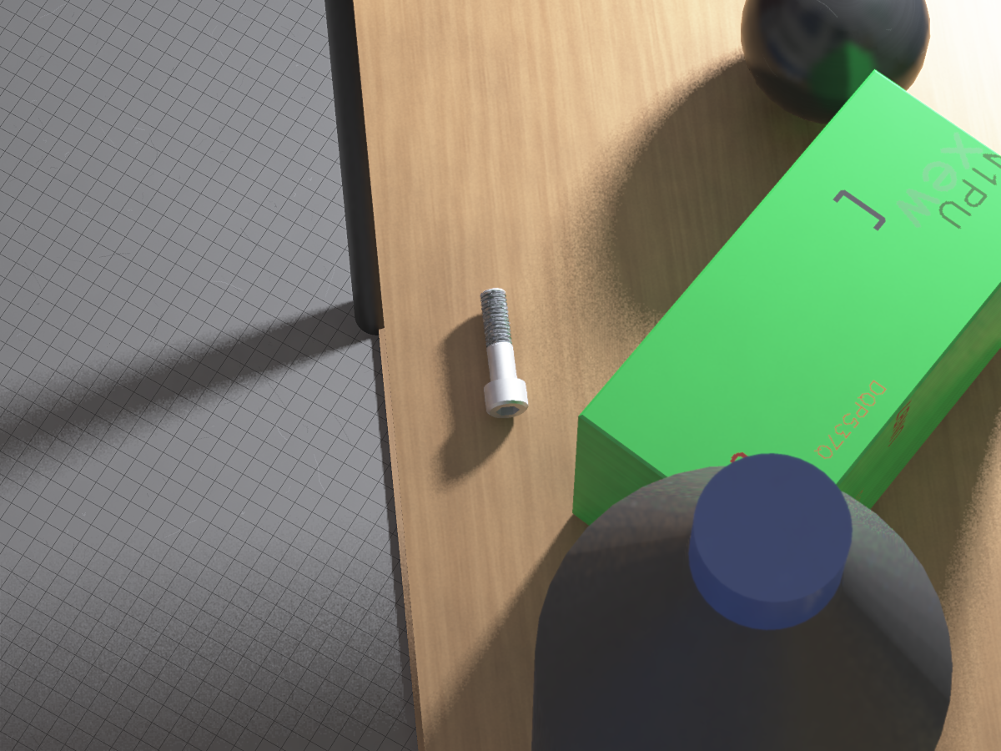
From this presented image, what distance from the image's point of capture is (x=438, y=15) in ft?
3.325

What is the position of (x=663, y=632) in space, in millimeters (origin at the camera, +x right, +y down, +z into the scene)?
(32, 51, 643)

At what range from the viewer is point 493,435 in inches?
37.70

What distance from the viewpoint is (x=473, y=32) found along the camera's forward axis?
101.1 centimetres

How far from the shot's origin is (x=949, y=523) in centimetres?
94.7

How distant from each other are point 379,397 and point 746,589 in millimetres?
696

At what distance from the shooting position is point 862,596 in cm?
64.5

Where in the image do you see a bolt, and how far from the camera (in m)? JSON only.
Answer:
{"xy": [500, 359], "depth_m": 0.956}

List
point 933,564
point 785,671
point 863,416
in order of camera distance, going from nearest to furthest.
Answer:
point 785,671
point 863,416
point 933,564

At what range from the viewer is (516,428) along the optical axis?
95.8 cm

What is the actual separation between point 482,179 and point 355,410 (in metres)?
0.318

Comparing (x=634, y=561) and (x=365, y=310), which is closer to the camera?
(x=634, y=561)

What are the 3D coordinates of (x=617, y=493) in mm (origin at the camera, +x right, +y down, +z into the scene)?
(33, 33, 907)

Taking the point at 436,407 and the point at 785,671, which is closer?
the point at 785,671

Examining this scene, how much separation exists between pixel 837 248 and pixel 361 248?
0.367 metres

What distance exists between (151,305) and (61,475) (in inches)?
3.16

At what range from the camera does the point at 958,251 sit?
899mm

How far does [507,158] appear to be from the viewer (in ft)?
3.260
